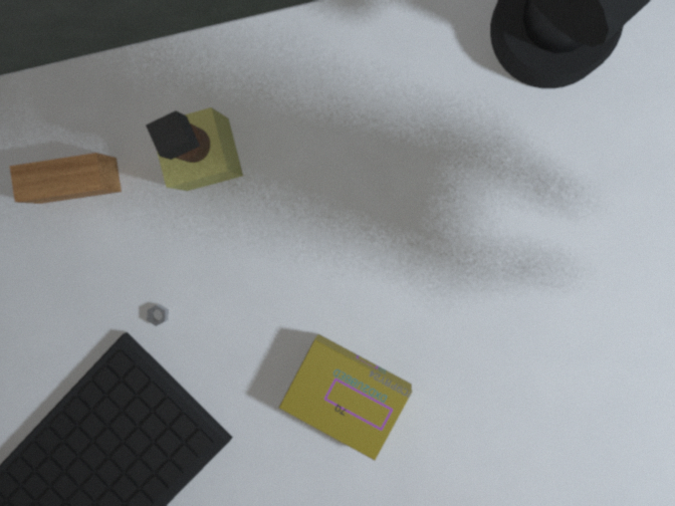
Query: Along the viewing direction, how far away is the nut near <152, 317>?
Result: Roughly 21.6 inches.
Query: please estimate depth for the block near <172, 135>
Result: Roughly 17.5 inches.
Query: what depth is the box near <347, 397> at
Result: Roughly 20.1 inches.
Query: Please give distance of pixel <526, 58> from the block near <172, 135>.
Result: Roughly 10.6 inches.
Query: How far into the scene is pixel <378, 436>, counting from the camera?
Result: Roughly 20.1 inches.
